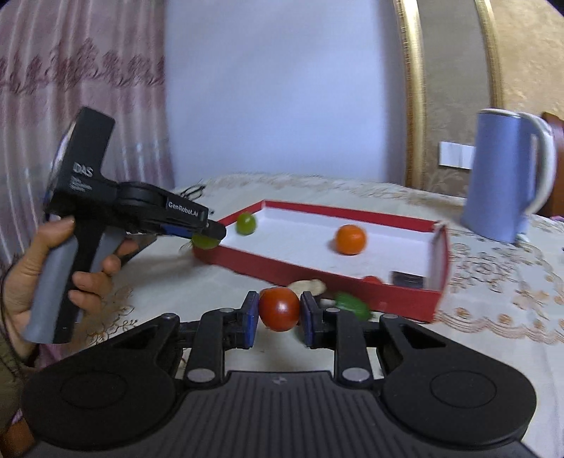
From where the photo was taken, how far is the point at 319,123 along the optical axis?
40.62 inches

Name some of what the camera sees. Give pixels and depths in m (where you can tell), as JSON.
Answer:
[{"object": "red tomato", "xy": [279, 308], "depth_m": 0.121}, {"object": "tray", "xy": [347, 288], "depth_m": 0.235}, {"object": "green fruit", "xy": [353, 305]}]

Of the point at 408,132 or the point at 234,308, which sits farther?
the point at 408,132

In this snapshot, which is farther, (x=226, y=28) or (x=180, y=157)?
(x=180, y=157)

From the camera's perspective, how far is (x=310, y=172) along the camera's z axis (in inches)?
44.33

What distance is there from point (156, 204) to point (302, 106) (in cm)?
102.2

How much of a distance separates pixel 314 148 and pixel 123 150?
3.154 ft

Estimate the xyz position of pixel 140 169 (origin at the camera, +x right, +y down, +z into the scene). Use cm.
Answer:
(-75.5, -35.4, 126.5)

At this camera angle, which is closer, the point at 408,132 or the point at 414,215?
the point at 414,215

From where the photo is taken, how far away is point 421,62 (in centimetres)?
69.9

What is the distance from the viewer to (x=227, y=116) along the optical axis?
1171mm

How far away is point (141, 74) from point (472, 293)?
159.5 cm

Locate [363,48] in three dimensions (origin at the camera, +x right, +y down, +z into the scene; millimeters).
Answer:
(342, -756, 835)

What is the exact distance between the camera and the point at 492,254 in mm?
308

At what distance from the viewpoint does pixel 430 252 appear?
1.076 ft

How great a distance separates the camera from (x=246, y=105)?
3.654 feet

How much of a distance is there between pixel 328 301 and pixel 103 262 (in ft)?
0.666

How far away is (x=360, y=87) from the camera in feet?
2.984
